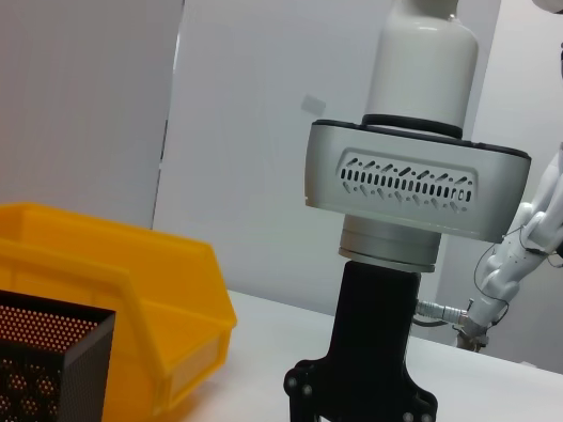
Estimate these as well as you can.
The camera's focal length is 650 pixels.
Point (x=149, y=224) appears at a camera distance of 91.0 cm.
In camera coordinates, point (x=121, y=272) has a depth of 41.4 cm.
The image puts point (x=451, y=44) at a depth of 35.4 cm.
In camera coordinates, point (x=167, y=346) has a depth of 54.8 cm.
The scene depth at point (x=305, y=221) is 86.8 cm.
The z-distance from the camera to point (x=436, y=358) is 74.0 cm.
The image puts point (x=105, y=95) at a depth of 73.9 cm.
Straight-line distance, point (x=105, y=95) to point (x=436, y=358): 47.9 cm.
